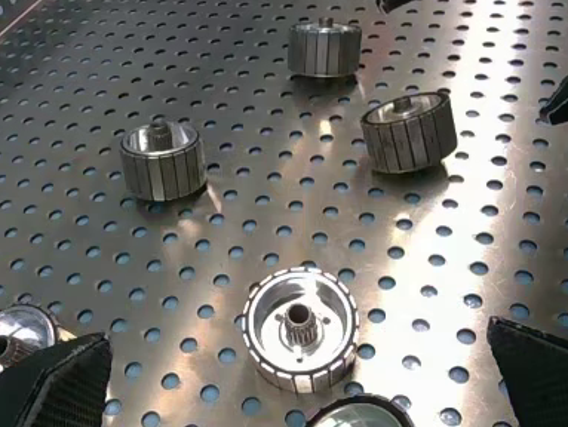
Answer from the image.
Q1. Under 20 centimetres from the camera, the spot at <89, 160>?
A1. Nope

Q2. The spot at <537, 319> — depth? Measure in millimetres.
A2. 216 millimetres

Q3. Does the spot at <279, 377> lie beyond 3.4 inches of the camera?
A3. Yep

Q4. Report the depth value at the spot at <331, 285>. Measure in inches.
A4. 8.3 inches

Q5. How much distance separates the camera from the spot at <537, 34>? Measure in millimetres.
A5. 351 millimetres

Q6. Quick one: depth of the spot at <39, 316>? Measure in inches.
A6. 8.3 inches

